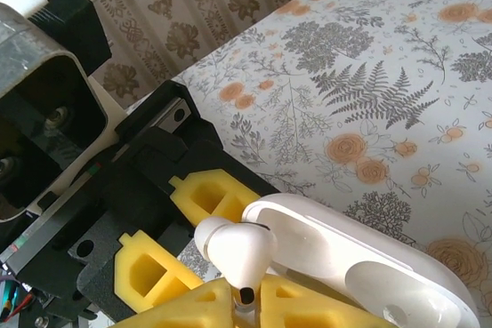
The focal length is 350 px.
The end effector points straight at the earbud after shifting 0.4 cm to the left and 1.8 cm up.
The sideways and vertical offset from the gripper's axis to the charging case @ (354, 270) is 2.7 cm to the right and 1.2 cm up.
